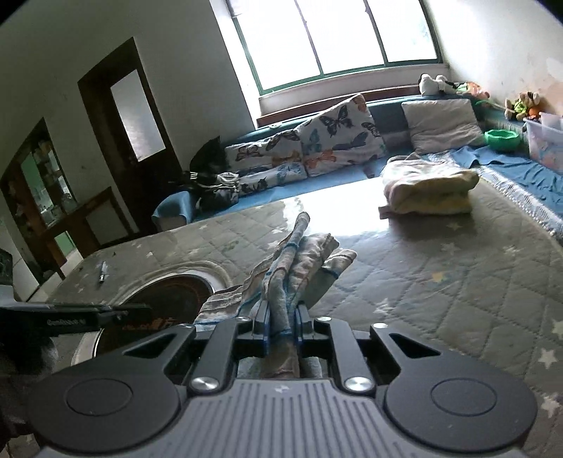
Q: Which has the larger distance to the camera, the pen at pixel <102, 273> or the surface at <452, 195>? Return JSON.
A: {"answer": "pen at pixel <102, 273>"}
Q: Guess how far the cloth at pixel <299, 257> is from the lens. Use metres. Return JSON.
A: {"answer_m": 0.163}
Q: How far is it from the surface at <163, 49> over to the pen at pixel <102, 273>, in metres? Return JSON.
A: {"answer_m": 2.127}
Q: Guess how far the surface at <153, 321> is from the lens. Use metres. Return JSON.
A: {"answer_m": 0.352}
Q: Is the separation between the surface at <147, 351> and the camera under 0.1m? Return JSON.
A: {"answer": true}
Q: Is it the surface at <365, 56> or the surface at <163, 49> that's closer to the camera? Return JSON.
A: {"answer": "surface at <163, 49>"}
